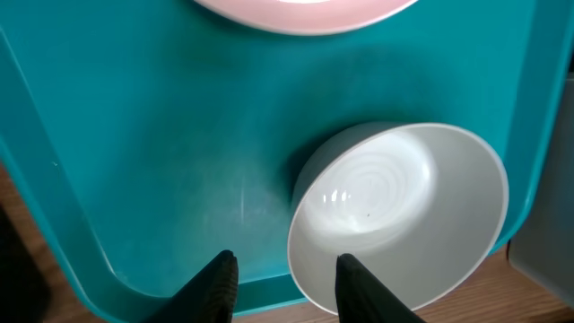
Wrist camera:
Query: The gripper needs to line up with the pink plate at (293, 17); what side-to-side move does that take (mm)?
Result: Right by 3 mm.
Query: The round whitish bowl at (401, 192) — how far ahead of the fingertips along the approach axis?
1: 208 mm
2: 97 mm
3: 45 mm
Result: 2: 97 mm
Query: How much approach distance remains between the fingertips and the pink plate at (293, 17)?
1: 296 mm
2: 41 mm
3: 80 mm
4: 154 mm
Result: 3: 80 mm
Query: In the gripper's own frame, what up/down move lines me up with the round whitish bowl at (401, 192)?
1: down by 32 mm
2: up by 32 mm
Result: 1: down by 32 mm
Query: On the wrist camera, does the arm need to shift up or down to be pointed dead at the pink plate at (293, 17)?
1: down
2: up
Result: 2: up
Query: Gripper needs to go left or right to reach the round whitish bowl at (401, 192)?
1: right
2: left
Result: 1: right
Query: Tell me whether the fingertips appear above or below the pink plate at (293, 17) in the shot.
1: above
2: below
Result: 2: below
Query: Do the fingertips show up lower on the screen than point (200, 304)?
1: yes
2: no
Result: 2: no
